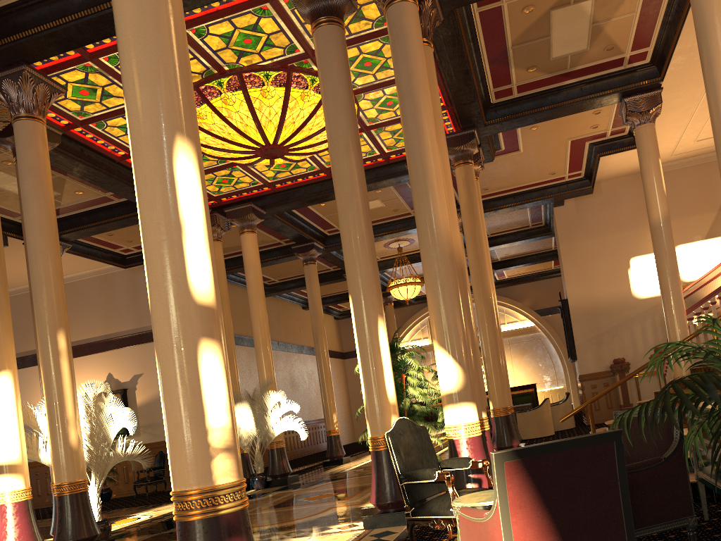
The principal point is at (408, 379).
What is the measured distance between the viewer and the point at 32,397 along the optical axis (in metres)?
17.3

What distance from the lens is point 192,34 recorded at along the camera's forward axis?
7.62 metres

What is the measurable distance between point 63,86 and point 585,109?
321 inches

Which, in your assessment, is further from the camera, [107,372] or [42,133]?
[107,372]

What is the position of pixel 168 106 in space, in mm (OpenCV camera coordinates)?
(-1230, -1375, 3087)

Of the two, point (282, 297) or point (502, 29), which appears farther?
point (282, 297)

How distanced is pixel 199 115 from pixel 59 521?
5.93 metres

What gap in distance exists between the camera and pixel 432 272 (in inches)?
245

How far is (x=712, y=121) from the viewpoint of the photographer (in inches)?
258

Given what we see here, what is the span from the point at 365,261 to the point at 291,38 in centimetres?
378

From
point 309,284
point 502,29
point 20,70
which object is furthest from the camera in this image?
point 309,284

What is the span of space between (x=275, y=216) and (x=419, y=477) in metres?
10.8

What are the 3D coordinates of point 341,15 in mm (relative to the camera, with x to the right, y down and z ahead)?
(-780, -3940, 6633)

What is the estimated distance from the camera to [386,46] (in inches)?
335

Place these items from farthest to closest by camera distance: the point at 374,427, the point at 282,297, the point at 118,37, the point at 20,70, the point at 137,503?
the point at 282,297 → the point at 137,503 → the point at 20,70 → the point at 374,427 → the point at 118,37

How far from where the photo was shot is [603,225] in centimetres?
1616

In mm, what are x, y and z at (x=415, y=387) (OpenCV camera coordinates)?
(83, 94, 7065)

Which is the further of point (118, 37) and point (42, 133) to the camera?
point (42, 133)

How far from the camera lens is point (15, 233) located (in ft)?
41.4

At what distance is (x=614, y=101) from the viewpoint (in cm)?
1066

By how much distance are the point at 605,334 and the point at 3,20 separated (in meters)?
13.8

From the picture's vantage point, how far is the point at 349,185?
6.43 m

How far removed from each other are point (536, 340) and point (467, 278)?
12816 mm
